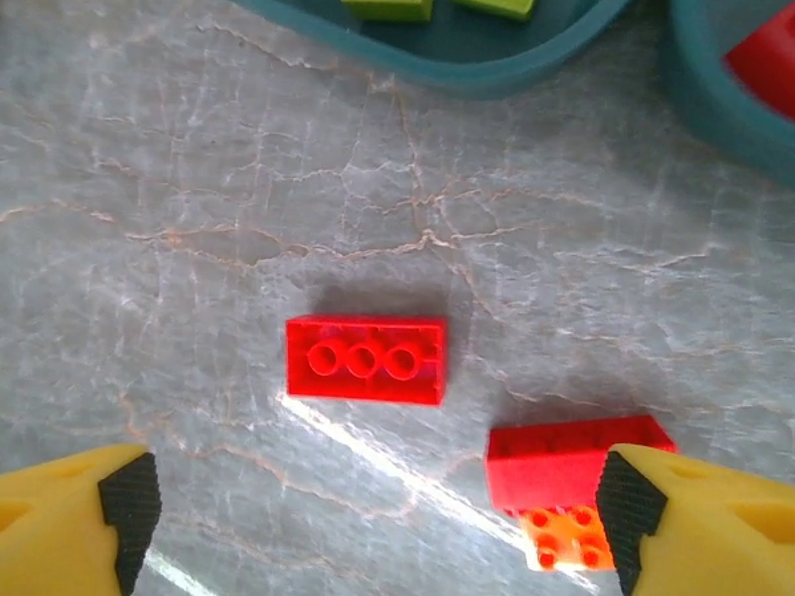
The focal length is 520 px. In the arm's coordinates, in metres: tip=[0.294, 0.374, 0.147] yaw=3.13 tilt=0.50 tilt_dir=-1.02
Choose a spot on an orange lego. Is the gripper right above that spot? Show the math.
Orange lego: pixel (570, 536)
Going straight down, the gripper lands at: (464, 347)
Offset right in the image ≈ 0.042 m
Offset up in the image ≈ -0.071 m
Image right, in the arm's axes = (cos(yaw), sin(yaw)) = (cos(3.13), sin(3.13)) = (-1.000, 0.012)
Image up, in the arm's axes = (-sin(yaw), cos(yaw)) = (-0.012, -1.000)
Move = offset right · image right + offset up · image up = 0.042 · (-1.000, 0.012) + (-0.071) · (-0.012, -1.000) = (-0.041, 0.072) m
Target = tip + move = (0.294, 0.374) + (-0.041, 0.072) = (0.253, 0.446) m
Distance to move = √((-0.041)² + 0.072²) = 0.083 m
Lined up (within 0.02 m)? 0.083 ≥ 0.02, so no
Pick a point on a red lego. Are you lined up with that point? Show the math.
Red lego: pixel (341, 357)
Going straight down, the gripper lands at: (464, 347)
Offset right in the image ≈ -0.046 m
Offset up in the image ≈ -0.003 m
Image right, in the arm's axes = (cos(yaw), sin(yaw)) = (cos(3.13), sin(3.13)) = (-1.000, 0.012)
Image up, in the arm's axes = (-sin(yaw), cos(yaw)) = (-0.012, -1.000)
Move = offset right · image right + offset up · image up = -0.046 · (-1.000, 0.012) + (-0.003) · (-0.012, -1.000) = (0.046, 0.002) m
Target = tip + move = (0.294, 0.374) + (0.046, 0.002) = (0.340, 0.376) m
Distance to move = √(0.046² + 0.002²) = 0.046 m
Lined up (within 0.02 m)? 0.046 ≥ 0.02, so no
